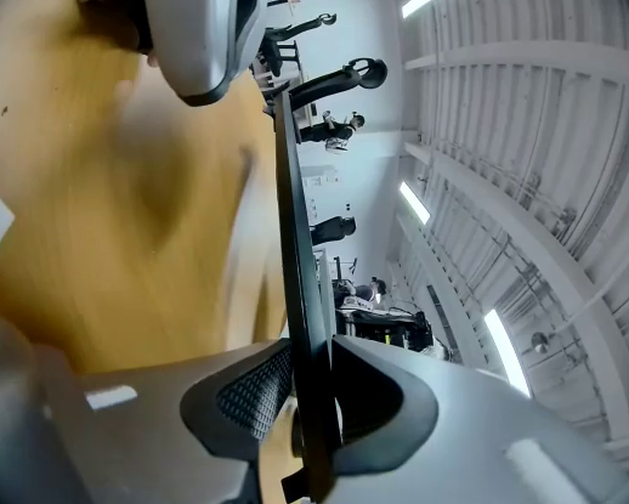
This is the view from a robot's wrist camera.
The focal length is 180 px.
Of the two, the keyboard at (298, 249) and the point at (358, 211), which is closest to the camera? the keyboard at (298, 249)
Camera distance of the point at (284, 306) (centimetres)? around 38 cm
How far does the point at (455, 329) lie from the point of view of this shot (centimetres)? around 242 cm
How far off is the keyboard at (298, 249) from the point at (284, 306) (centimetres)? around 29 cm
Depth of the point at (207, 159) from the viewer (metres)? around 0.16 m
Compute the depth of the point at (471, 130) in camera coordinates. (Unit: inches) around 70 in
